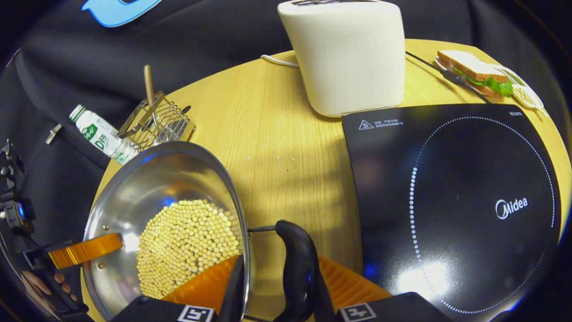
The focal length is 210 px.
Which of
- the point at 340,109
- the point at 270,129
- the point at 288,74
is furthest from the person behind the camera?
the point at 288,74

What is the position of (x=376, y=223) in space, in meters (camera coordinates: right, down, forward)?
(0.063, 0.048, 0.124)

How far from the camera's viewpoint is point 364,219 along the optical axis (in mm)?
129

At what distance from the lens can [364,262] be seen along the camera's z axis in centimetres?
11.1

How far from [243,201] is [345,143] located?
0.140 m

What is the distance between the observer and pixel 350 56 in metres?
0.169

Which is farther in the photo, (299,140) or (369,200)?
(299,140)

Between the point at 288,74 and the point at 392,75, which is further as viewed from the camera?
the point at 288,74

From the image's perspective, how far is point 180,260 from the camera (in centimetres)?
18.4

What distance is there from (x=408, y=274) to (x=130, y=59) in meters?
0.836

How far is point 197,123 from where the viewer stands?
1.163 ft

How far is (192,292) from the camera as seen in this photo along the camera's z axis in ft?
0.249

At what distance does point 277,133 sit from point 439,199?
214 millimetres

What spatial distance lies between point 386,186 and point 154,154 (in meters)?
0.249

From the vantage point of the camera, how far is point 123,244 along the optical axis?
0.195 metres

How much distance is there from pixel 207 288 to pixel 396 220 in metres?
0.130

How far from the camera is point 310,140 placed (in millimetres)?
245

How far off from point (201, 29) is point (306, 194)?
583mm

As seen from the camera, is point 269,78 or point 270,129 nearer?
point 270,129

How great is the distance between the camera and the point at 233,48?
50.1cm

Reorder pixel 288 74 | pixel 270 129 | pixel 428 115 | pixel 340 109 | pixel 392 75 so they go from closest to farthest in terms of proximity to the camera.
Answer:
1. pixel 428 115
2. pixel 392 75
3. pixel 340 109
4. pixel 270 129
5. pixel 288 74

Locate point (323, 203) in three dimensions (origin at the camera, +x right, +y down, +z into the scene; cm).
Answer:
(3.8, 4.7, 19.2)

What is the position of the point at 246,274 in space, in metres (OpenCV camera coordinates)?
(-0.024, 0.079, 0.103)
